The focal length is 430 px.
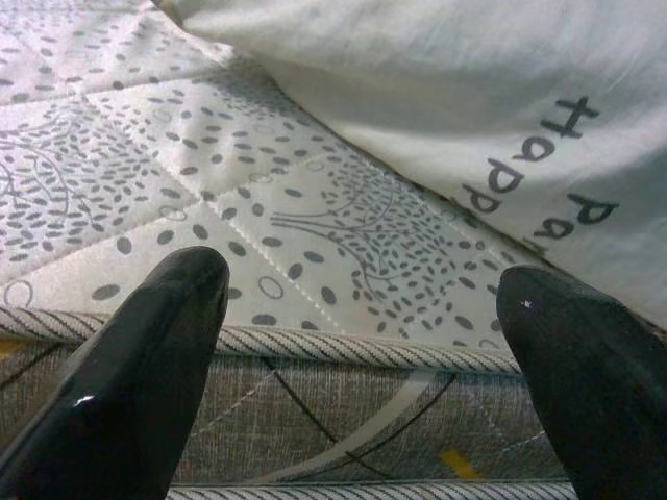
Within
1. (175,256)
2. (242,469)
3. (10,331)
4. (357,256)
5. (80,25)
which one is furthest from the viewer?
(80,25)

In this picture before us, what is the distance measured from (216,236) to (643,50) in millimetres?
189

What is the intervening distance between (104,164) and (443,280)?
165mm

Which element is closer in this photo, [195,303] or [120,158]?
[195,303]

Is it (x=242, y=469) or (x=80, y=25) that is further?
(x=80, y=25)

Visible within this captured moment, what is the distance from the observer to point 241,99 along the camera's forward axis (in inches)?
10.39

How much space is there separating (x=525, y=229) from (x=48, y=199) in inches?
8.64

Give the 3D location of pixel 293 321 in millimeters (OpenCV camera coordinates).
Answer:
(-17, 27, 162)

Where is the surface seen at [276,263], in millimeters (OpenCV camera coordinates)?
(-26, 5, 179)

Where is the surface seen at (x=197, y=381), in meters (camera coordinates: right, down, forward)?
(-0.028, 0.025, 0.082)

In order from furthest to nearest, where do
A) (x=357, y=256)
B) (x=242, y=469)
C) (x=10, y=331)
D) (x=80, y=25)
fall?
(x=80, y=25), (x=357, y=256), (x=242, y=469), (x=10, y=331)

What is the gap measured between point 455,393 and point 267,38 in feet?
0.67

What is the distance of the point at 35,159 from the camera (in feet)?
0.60

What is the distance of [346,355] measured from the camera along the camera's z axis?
15.6 cm

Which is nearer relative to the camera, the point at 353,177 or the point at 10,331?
the point at 10,331

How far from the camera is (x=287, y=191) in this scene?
0.699 feet

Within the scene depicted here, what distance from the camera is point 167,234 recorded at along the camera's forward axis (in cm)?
17.3

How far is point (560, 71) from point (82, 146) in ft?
0.72

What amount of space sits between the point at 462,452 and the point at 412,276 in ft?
0.26

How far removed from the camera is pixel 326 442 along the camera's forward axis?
6.41 inches

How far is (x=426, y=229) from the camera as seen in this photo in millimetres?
223

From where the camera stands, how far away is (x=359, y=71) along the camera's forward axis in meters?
0.22

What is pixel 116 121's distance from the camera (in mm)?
217
